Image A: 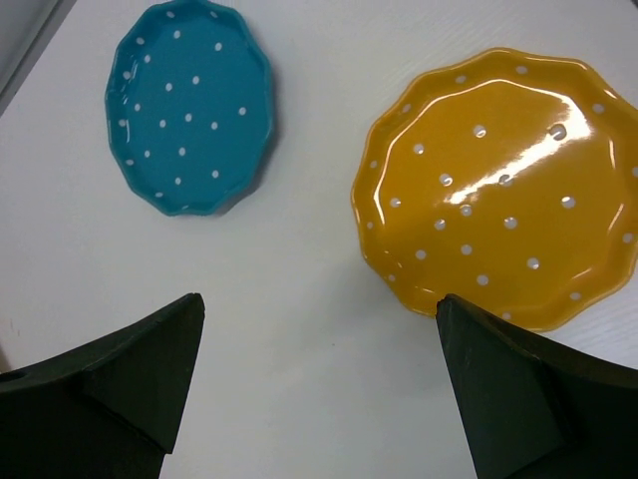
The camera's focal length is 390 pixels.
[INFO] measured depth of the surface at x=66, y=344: 50.5 cm
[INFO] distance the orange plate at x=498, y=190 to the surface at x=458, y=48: 10.8 cm
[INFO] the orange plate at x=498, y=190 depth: 27.9 cm
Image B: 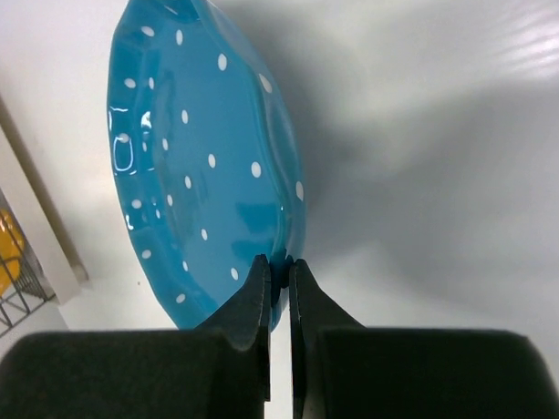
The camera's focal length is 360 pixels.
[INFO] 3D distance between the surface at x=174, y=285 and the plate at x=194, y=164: 10.2 cm
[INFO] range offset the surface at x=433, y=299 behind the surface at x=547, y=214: 4.7 cm
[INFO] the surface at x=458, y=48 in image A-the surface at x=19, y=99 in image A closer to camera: the surface at x=458, y=48 in image A
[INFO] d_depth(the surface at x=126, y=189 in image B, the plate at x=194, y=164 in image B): 4.6 cm
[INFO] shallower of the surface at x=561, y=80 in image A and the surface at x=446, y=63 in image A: the surface at x=561, y=80 in image A
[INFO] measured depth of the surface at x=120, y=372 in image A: 8.8 cm
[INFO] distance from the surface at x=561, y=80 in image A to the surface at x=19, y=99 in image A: 58.7 cm
